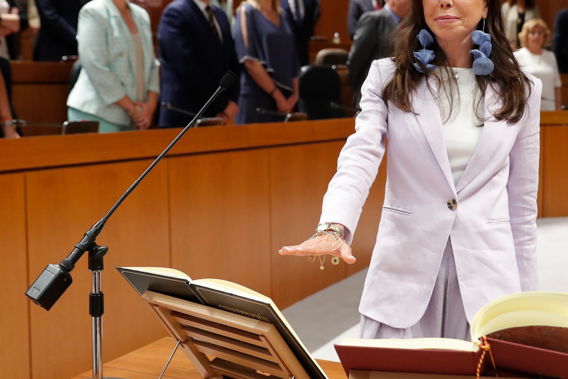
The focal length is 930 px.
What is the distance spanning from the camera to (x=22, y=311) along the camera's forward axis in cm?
272

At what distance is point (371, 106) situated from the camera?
1.69 metres

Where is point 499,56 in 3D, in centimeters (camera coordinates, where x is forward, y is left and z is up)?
(169, -40, 25)

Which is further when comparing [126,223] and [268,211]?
[268,211]

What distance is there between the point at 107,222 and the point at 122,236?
77mm

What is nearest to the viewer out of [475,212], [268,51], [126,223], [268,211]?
[475,212]

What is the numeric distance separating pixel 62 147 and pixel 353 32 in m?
4.28

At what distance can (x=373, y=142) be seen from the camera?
5.44 feet

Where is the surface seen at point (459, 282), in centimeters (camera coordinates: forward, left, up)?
(164, -31, -16)

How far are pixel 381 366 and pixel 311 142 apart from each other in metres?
3.16

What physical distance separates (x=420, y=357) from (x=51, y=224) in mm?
1873

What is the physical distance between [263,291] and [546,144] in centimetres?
327

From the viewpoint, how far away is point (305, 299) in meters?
4.32

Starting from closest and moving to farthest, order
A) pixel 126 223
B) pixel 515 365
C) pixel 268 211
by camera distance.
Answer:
1. pixel 515 365
2. pixel 126 223
3. pixel 268 211

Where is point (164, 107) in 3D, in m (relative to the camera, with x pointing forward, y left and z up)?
(4.15, 0.52, 0.36)

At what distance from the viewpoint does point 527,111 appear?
168 centimetres

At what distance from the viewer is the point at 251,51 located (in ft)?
15.6

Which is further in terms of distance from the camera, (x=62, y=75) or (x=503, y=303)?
(x=62, y=75)

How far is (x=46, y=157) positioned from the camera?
2802mm

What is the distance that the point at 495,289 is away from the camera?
164cm

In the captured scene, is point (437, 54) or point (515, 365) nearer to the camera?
point (515, 365)

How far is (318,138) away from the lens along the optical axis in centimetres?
438

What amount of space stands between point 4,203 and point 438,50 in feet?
4.72
